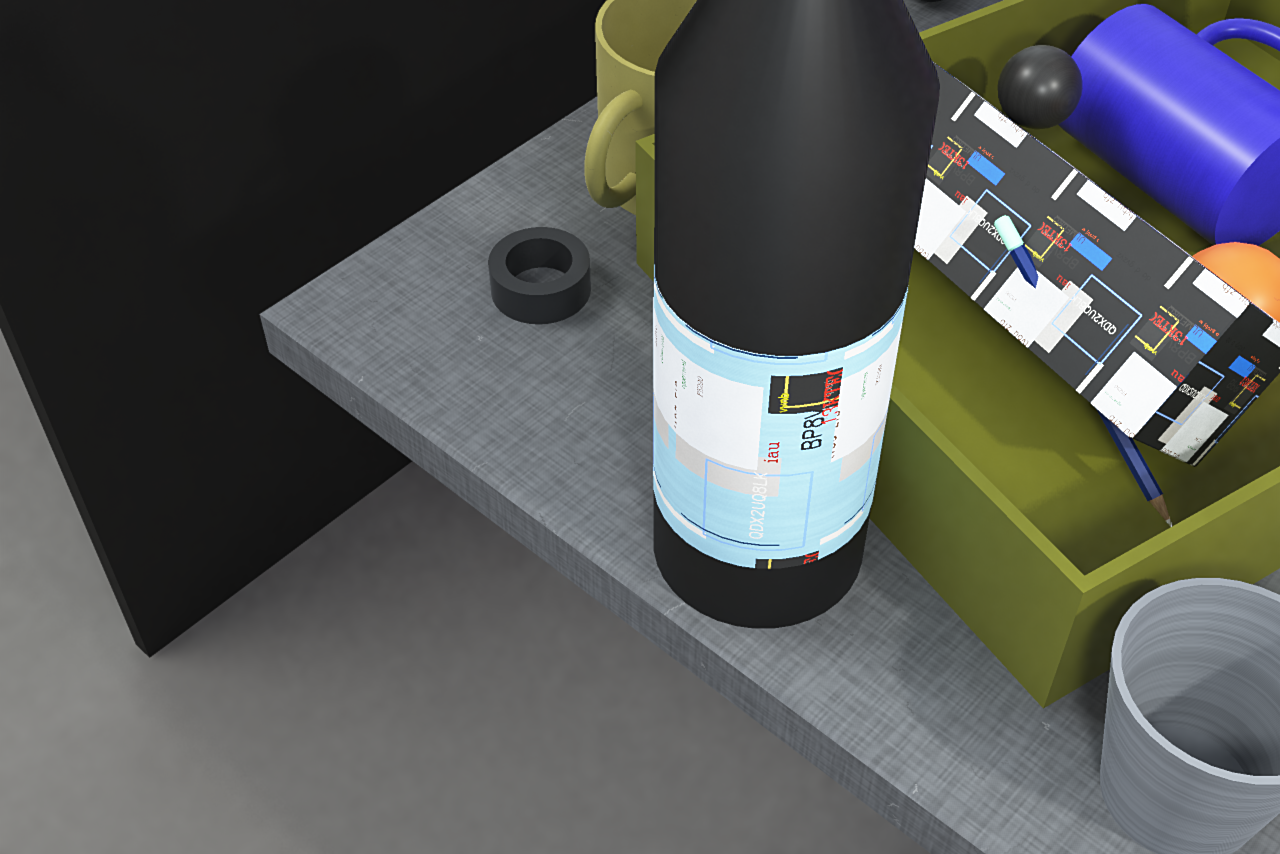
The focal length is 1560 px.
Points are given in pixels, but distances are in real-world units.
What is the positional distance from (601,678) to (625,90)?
686mm

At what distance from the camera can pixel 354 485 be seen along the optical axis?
143.4 cm

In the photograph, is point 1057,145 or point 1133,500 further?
point 1057,145

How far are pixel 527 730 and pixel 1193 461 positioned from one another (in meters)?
0.74

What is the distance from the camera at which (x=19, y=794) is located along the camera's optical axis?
4.101ft

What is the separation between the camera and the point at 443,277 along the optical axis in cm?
76.7

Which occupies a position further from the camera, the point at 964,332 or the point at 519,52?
the point at 519,52

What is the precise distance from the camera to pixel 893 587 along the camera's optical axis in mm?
640

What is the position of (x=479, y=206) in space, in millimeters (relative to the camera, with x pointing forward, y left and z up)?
(803, 82, 113)

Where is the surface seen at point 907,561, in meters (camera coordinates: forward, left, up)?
(0.649, -0.111, -0.056)

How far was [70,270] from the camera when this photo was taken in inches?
41.68

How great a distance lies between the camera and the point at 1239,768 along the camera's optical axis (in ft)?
1.90

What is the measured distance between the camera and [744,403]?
531mm

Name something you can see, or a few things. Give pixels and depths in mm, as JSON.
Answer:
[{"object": "cup", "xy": [1204, 708], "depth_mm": 581}, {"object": "ball", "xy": [1040, 87], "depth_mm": 736}]

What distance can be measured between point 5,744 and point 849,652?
2.989ft

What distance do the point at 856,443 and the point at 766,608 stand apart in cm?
9.1

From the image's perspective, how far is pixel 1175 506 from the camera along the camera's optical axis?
0.66 metres

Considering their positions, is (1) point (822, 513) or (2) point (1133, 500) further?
(2) point (1133, 500)
